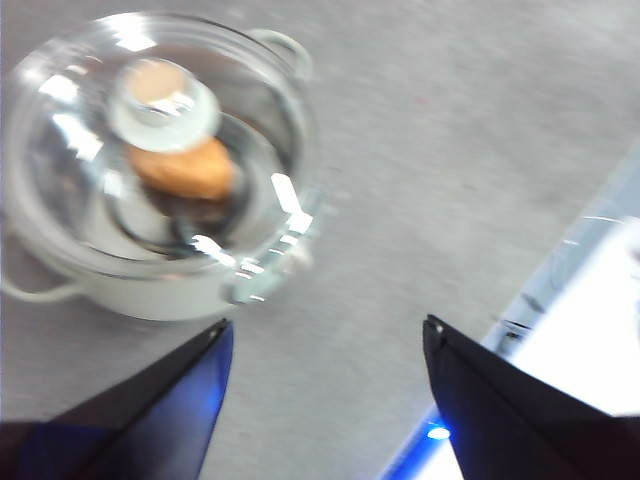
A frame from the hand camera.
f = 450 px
to point at the lid near 151,150 how must the gripper move in left right and up down
1: 4.8 in left; 0.8 in up 2: 4.8 in right; 0.8 in up
-> 1
Is the potato near 185,168 less than 30 in away from the gripper tips or not?
1: Yes 2: No
-> 1
How far forward must the end effector still travel before its fingertips come level with the lid near 151,150?
1: 4.1 in 2: 8.1 in
-> 2
How far is the pot near 191,290 laterally from where the fingertips are?
1: 4.0 in right 2: 4.0 in left
-> 2
gripper pushed 20 in where it points... still short of the pot near 191,290?
1: Yes 2: No
-> 2
